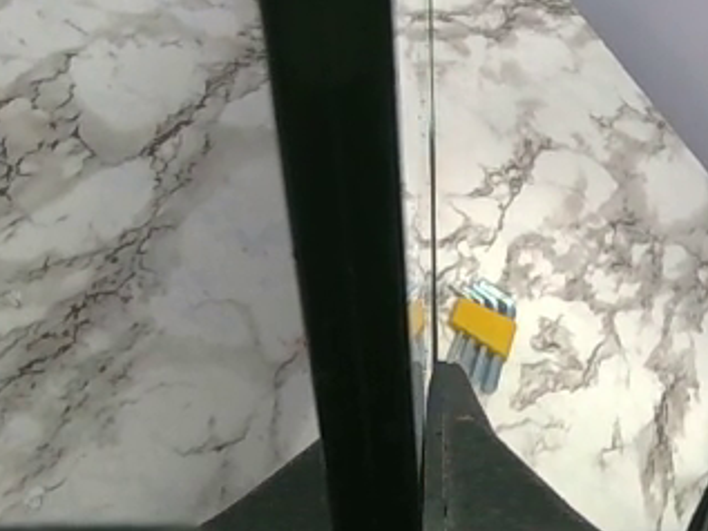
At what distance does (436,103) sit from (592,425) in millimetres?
198

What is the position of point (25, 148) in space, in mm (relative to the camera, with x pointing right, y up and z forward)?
(-121, 44, 341)

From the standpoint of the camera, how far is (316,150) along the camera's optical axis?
0.170 ft

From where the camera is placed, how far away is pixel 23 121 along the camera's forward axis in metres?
0.347

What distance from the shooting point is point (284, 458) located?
0.335m

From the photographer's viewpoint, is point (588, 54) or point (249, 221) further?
point (588, 54)

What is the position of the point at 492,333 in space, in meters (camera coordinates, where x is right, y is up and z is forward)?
(0.068, -0.033, 0.420)

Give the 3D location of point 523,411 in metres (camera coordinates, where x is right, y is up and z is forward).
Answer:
(0.082, -0.070, 0.414)

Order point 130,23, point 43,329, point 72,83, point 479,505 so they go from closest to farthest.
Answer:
point 479,505 → point 43,329 → point 72,83 → point 130,23

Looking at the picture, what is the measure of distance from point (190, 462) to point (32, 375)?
6.0cm

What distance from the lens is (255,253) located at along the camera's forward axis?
0.375 metres

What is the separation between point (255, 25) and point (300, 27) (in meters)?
0.411

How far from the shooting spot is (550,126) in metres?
0.548

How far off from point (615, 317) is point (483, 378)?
122mm

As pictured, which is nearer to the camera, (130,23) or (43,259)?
(43,259)

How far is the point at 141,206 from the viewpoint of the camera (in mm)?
356

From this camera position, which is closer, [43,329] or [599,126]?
[43,329]

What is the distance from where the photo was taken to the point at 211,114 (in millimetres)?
399

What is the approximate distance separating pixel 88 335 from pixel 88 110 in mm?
99

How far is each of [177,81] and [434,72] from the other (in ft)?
0.551

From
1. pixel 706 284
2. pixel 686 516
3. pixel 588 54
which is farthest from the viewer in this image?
pixel 588 54

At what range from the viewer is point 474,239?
17.92 inches

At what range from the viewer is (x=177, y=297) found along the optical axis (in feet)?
1.129
